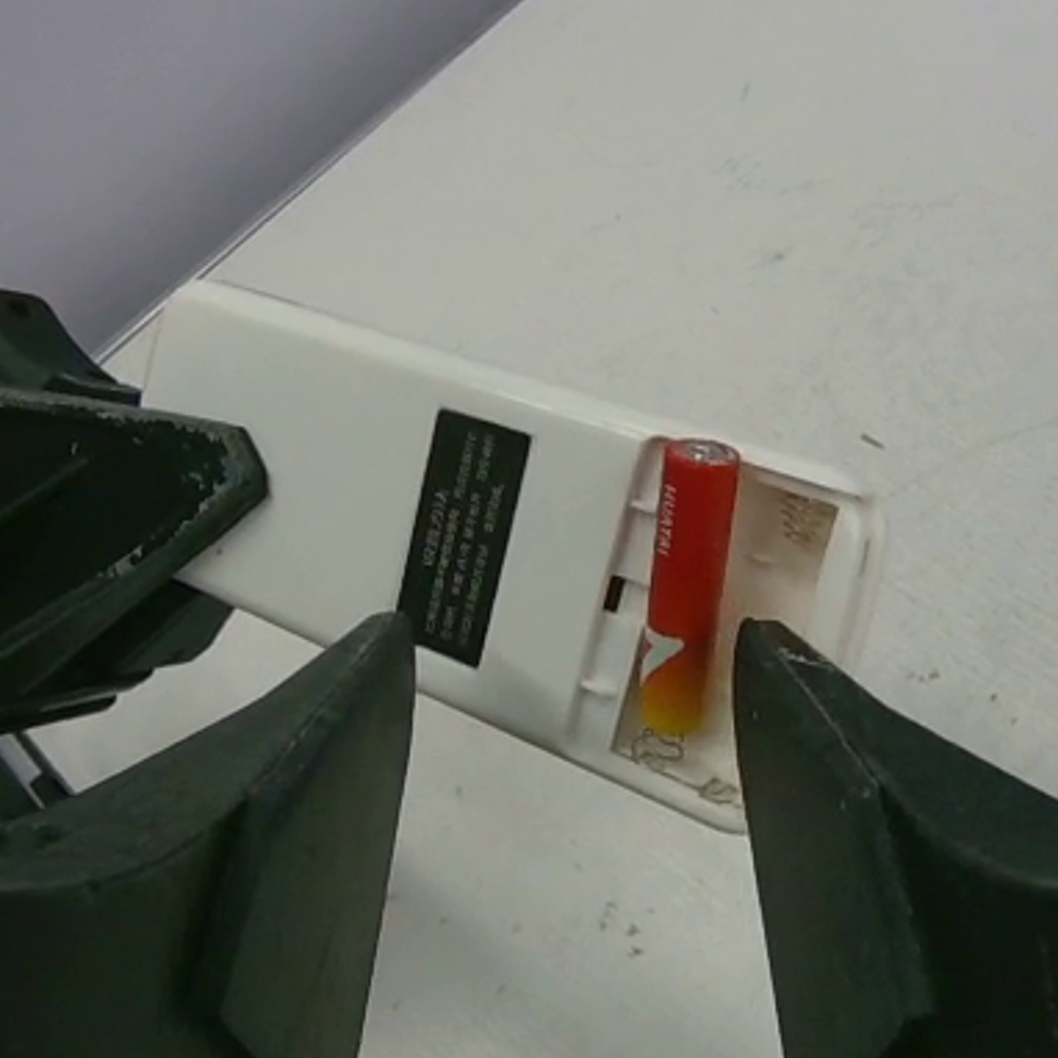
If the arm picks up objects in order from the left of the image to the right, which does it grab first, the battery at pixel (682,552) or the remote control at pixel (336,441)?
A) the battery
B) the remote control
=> B)
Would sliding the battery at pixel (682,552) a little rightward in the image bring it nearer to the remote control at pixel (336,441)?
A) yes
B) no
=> B)
